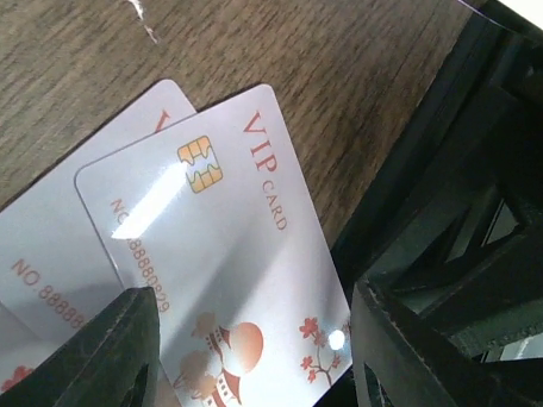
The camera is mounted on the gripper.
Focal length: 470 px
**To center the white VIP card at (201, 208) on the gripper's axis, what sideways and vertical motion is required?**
left: 12 mm / up: 12 mm

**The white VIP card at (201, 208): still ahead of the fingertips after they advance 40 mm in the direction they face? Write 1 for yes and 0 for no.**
0

